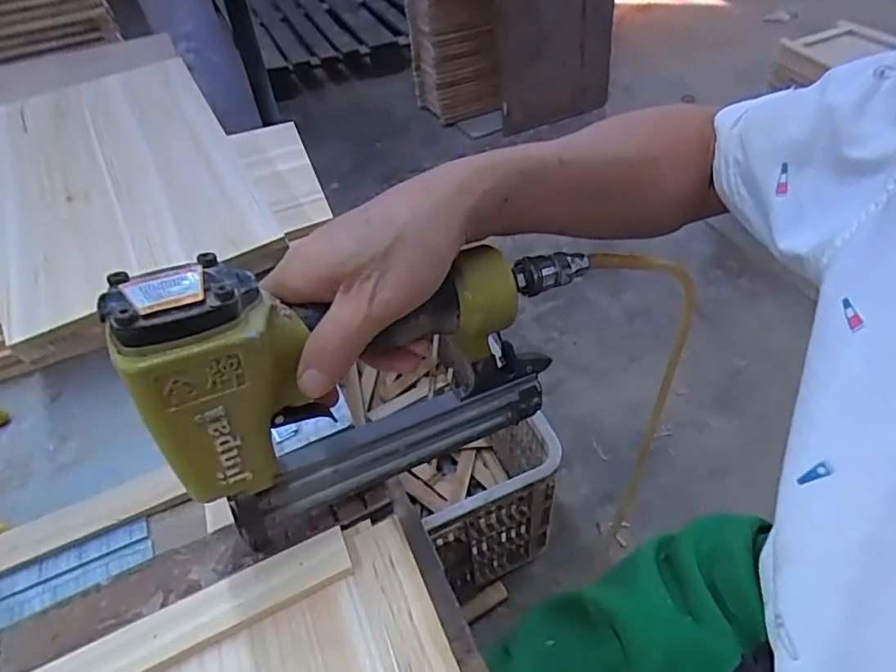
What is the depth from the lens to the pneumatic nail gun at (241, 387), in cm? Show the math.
Edges: (105, 278), (588, 269)
Actual span across the line of sight ≈ 26.7 cm
Apparent span = √((588 - 105)² + (278 - 269)²) = 483 px
Focal length ≈ 570 px
Depth = focal length × actual span / apparent span = 570 × 26.7 / 483 = 31.5 cm
